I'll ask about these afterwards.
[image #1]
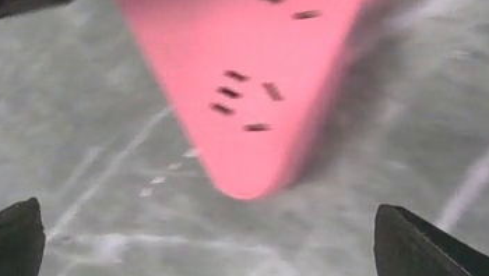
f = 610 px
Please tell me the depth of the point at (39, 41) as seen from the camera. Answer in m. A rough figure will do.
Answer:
0.31
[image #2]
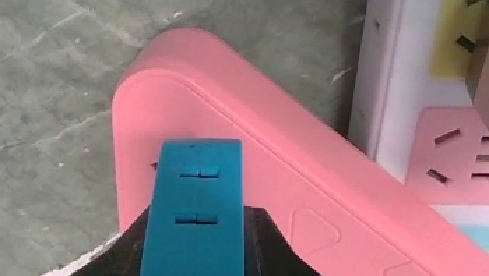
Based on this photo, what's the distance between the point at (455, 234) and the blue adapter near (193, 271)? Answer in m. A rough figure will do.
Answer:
0.10
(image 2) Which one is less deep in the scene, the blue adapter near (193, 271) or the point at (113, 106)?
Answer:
blue adapter near (193, 271)
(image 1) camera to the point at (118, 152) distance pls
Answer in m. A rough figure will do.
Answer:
0.28
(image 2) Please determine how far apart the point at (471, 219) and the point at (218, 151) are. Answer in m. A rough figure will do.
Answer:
0.11
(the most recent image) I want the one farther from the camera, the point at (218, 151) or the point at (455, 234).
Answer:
point at (455, 234)
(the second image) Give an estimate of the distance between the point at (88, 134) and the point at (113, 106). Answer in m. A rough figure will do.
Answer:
0.04
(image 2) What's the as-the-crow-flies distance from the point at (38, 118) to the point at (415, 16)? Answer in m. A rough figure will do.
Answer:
0.11
